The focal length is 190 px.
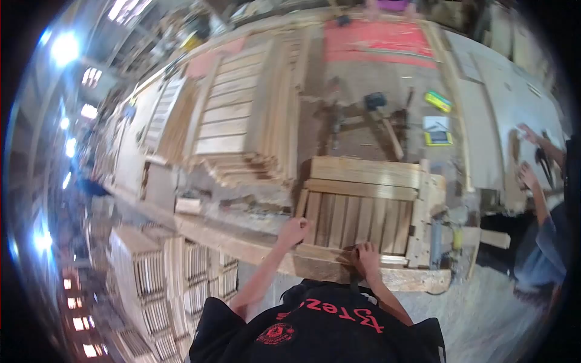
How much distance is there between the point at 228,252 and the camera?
81.7cm

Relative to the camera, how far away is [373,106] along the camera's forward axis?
2.254 feet

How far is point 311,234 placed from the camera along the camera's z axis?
72.1cm

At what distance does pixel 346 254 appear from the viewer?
0.65 metres

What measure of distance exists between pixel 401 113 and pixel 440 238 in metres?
0.52

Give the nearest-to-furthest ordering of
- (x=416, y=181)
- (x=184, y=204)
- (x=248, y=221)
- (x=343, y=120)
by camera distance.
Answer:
(x=416, y=181) → (x=343, y=120) → (x=248, y=221) → (x=184, y=204)

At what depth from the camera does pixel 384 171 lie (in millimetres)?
638

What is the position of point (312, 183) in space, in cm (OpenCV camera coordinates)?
(6.6, 0.0, 72.5)

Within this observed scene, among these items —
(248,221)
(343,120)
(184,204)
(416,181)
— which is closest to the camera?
(416,181)

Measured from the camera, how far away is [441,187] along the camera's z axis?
1.812 feet

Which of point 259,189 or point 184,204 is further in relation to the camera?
point 184,204

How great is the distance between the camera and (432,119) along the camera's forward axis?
0.59 metres

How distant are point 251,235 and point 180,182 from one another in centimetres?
64.6

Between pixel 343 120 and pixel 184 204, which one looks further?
pixel 184 204

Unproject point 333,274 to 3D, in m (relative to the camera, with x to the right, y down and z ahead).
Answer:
(0.145, 0.347, 0.642)

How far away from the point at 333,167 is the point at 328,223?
0.22 m

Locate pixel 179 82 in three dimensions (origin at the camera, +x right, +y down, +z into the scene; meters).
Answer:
(-0.636, -0.549, 0.765)

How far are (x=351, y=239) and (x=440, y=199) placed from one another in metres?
0.39

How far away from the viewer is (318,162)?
71.1 cm

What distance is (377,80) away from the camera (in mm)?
702

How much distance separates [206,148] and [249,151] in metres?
0.16

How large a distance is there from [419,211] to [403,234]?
0.10m
